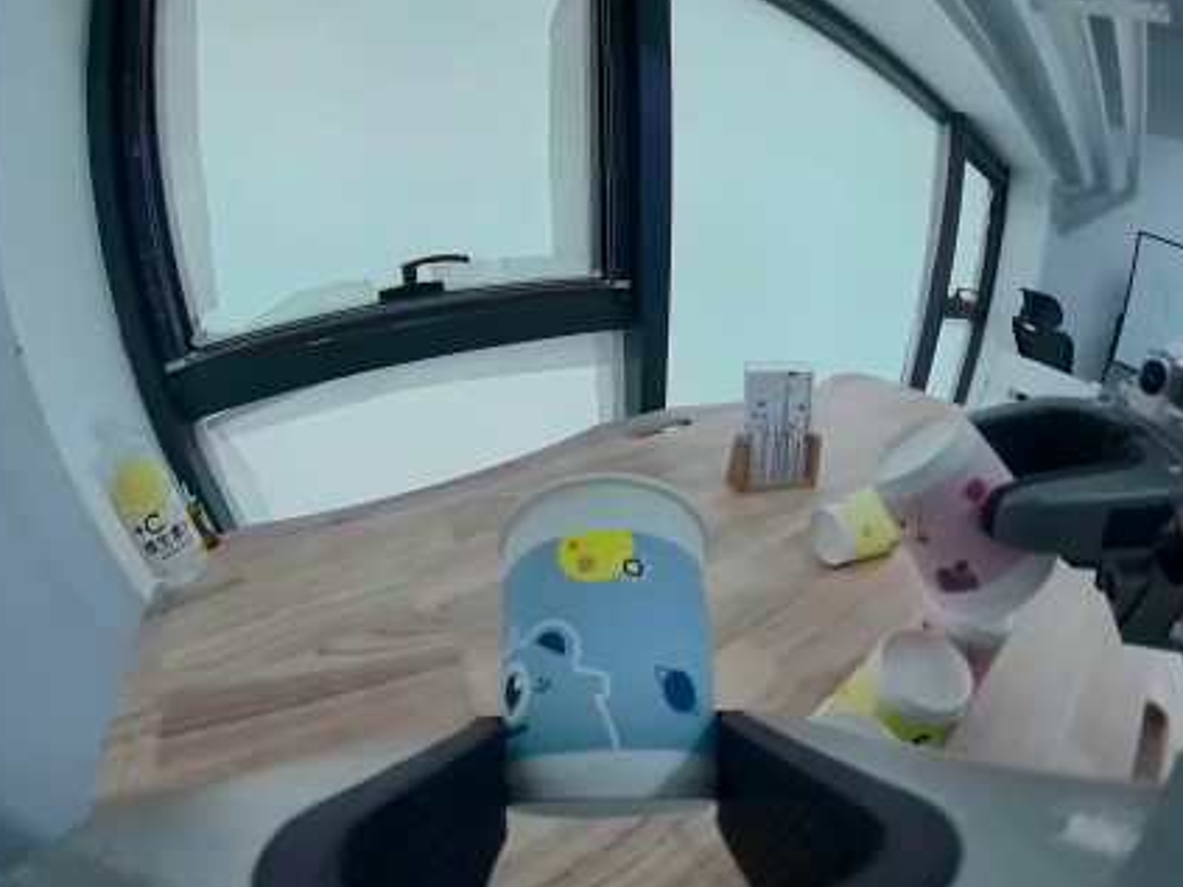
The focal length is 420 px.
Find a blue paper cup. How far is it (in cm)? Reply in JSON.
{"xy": [608, 703], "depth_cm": 8.5}
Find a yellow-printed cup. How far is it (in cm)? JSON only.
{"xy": [851, 530], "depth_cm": 32.8}
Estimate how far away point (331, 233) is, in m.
0.58
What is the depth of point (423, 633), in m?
0.31
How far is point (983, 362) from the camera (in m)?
2.00
